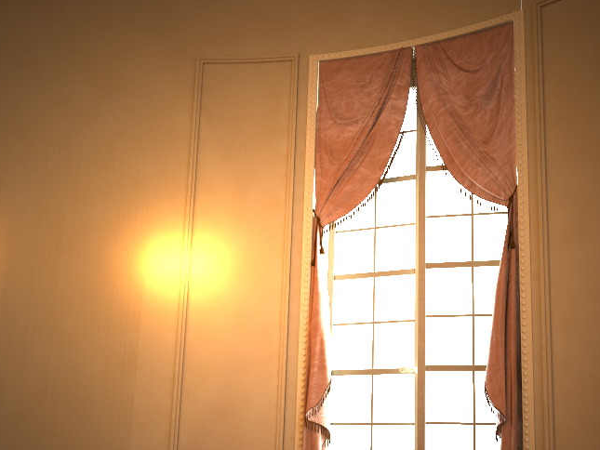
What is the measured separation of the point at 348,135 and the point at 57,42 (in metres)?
2.06

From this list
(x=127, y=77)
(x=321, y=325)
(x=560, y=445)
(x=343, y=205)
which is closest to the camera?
(x=560, y=445)

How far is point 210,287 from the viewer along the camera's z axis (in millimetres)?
5251

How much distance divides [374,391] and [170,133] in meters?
2.17

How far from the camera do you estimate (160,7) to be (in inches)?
230

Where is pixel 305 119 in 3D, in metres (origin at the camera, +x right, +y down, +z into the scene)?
(0.04, -0.69, 5.48)

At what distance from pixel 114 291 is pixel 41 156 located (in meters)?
1.00

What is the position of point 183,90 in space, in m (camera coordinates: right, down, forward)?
(-0.78, -0.90, 5.67)

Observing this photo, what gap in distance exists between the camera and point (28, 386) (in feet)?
16.4

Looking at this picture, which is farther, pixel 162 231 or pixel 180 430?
pixel 162 231

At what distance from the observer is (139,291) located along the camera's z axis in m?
5.25

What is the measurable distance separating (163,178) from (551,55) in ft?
8.29

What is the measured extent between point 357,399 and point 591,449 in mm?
1514

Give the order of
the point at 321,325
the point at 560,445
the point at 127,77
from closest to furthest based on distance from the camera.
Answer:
the point at 560,445
the point at 321,325
the point at 127,77

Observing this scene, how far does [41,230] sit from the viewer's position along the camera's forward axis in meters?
5.28

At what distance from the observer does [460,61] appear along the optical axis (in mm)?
5122

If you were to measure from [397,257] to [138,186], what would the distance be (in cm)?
175

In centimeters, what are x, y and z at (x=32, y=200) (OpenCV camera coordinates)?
(-170, -15, 532)

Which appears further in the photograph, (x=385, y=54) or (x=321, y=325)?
(x=385, y=54)

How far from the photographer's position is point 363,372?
200 inches

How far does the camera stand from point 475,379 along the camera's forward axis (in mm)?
4692

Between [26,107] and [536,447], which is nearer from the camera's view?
[536,447]

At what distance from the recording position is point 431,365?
15.7 ft
